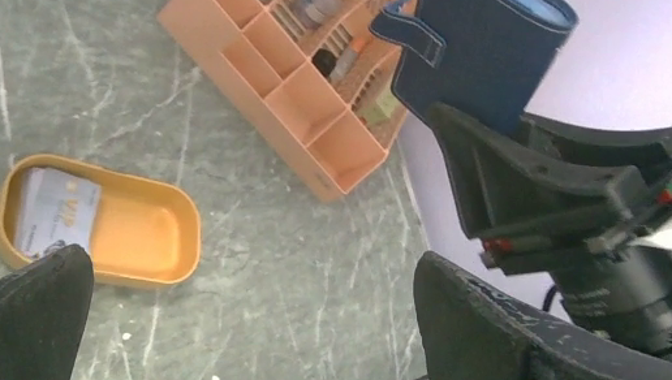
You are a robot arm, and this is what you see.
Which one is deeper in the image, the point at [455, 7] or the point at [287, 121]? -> The point at [287, 121]
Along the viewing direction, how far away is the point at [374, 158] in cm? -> 74.9 centimetres
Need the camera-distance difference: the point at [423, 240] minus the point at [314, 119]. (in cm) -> 16.4 centimetres
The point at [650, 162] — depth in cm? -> 28.1 centimetres
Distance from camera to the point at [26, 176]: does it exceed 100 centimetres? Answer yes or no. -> No
